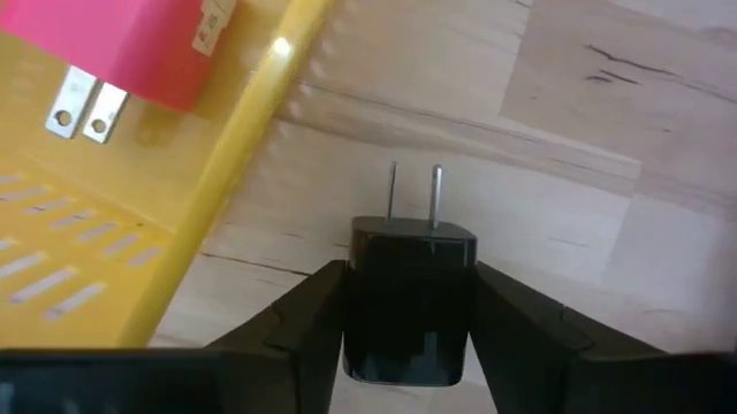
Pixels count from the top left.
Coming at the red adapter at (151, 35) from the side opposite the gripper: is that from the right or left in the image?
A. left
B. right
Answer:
A. left
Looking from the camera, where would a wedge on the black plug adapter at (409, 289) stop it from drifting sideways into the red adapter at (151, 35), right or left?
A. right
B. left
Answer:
B. left
